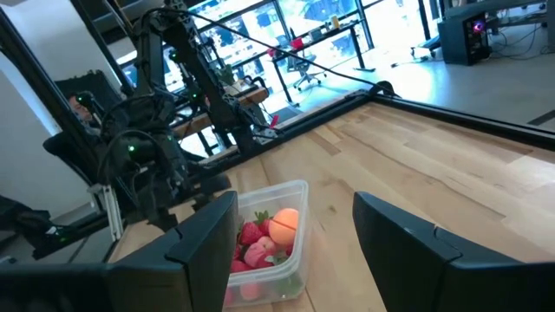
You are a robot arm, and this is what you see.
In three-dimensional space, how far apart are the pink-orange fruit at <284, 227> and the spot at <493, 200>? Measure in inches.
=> 10.3 in
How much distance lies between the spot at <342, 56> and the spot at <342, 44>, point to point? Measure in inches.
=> 6.8 in
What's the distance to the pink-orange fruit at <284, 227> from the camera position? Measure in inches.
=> 15.1 in
